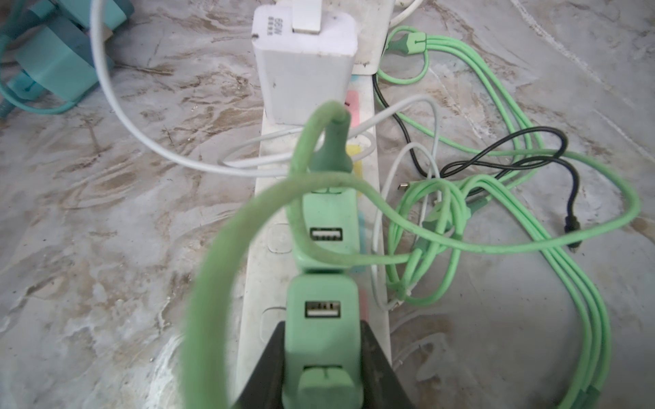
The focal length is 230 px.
From where the picture was taken, the held mint plug seen at (322, 319) is about 75 millimeters away.
In this photo, of point (137, 217) and point (451, 381), the one closer to the camera is point (451, 381).
Relative to the camera, point (277, 101) sits at a depth of 133 millimeters.
Of point (293, 20) and point (75, 15), the one with the larger depth is point (75, 15).
distance from the held mint plug seen at (322, 319) to point (75, 15) is roughly 275 millimeters
A string stretched from point (277, 101) to point (137, 217) would measure 124 millimeters.
The direct distance between point (471, 238) and point (400, 323) works out to 78 millimeters.
